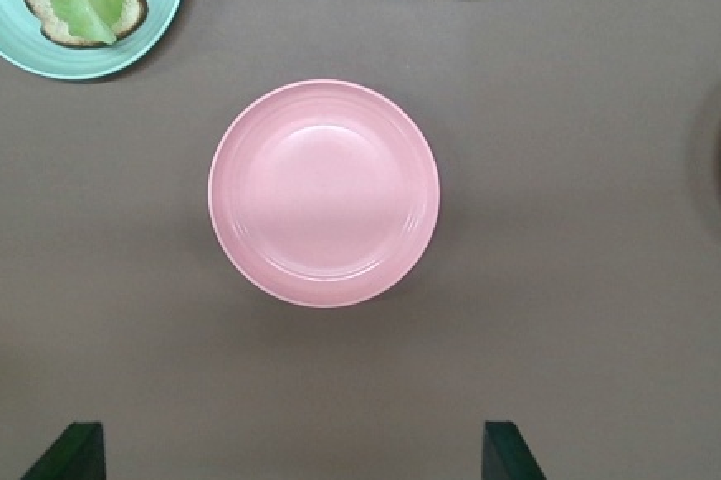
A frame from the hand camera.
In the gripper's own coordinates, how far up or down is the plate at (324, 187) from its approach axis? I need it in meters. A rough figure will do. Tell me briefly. Target offset 0.03 m up.
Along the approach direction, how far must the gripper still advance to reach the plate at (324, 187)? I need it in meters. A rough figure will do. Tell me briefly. 0.41 m.
